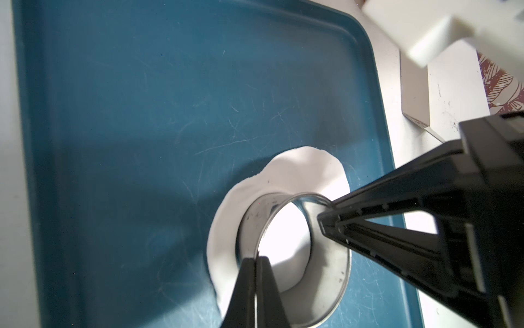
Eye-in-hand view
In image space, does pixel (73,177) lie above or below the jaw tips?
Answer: Above.
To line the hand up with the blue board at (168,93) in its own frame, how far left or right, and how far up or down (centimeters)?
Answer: 5.4 cm left, 7.2 cm up.
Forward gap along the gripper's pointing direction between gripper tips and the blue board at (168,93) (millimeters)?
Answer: Around 52 mm.
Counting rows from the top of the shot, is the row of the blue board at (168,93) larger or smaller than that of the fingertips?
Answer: Smaller.
